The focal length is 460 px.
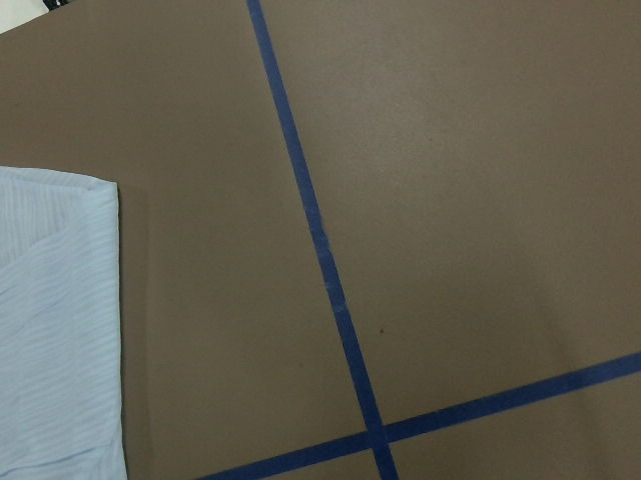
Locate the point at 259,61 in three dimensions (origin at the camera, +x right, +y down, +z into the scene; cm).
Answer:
(-4.7, -13.4, 35.0)

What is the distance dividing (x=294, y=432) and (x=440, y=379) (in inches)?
3.67

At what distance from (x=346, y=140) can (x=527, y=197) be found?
124mm

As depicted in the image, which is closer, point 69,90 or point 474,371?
point 474,371

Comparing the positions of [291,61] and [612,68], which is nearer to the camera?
[612,68]

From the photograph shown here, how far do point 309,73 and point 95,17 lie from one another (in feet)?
0.661

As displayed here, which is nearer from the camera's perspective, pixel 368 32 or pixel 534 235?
pixel 534 235

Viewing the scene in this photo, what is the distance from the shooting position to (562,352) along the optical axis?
26.4 centimetres

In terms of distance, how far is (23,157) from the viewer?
1.217 feet

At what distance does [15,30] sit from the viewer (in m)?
0.406

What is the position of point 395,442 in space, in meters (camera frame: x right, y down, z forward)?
(0.043, 0.119, 0.270)

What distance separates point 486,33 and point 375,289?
0.194 metres

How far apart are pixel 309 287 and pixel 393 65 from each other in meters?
0.168

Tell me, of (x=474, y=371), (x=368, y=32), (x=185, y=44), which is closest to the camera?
(x=474, y=371)

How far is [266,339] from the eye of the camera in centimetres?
29.9

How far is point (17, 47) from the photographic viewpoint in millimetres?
400

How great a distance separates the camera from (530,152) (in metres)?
0.295

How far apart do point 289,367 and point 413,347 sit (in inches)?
3.06

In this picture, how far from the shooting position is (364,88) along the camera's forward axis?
32.9cm

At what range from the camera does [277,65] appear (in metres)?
0.347

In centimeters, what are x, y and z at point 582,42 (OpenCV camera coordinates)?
(17.3, -13.0, 30.6)

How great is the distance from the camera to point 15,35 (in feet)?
1.325

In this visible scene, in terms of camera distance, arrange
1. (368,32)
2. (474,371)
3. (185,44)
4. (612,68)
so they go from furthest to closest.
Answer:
(185,44), (368,32), (612,68), (474,371)
